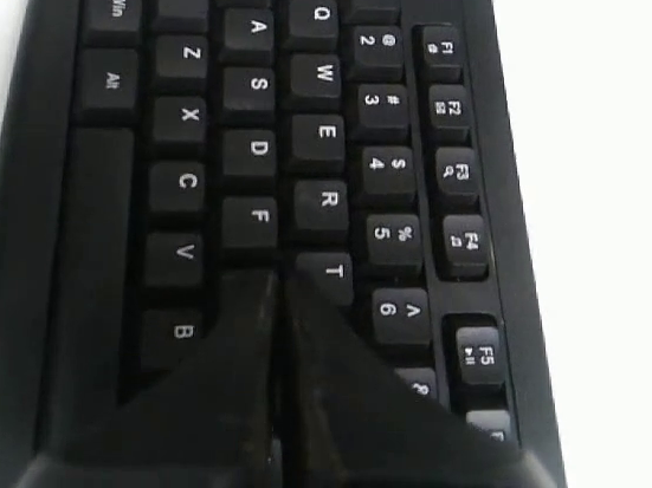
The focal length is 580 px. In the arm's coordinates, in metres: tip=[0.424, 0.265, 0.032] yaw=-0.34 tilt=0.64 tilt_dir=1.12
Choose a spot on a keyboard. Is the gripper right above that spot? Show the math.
Keyboard: at (161, 345)
Spot straight below the gripper: (269, 343)
Offset right in the picture ≈ -0.025 m
Offset up in the picture ≈ 0.000 m
Picture right, in the arm's axes = (cos(yaw), sin(yaw)) = (cos(-0.34), sin(-0.34)) = (0.943, -0.333)
Picture up, in the arm's axes = (-sin(yaw), cos(yaw)) = (0.333, 0.943)
Move = offset right × picture right + offset up × picture up = -0.025 × (0.943, -0.333) + 0.000 × (0.333, 0.943) = (-0.024, 0.008) m
Target = tip + move = (0.424, 0.265) + (-0.024, 0.008) = (0.400, 0.273) m
Length of the move = √((-0.024)² + 0.008²) = 0.025 m
Lined up (within 0.02 m)? 0.025 ≥ 0.02, so no
